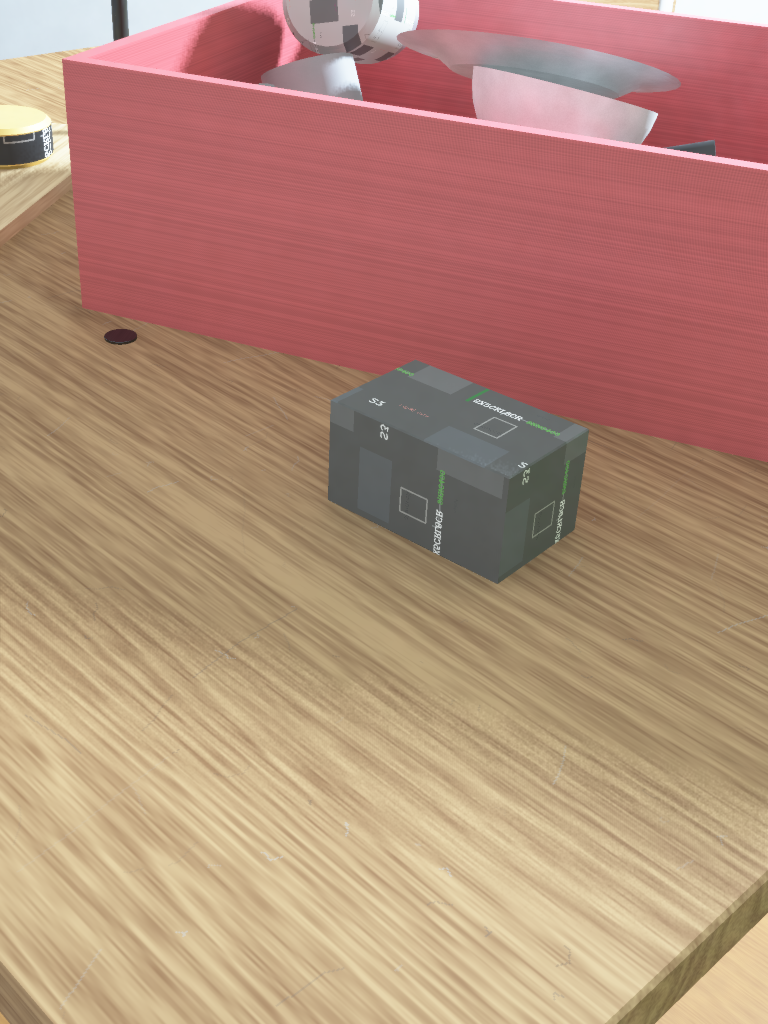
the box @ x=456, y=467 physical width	92 mm
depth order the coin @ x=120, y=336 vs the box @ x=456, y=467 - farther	the coin
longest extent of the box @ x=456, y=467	139 mm
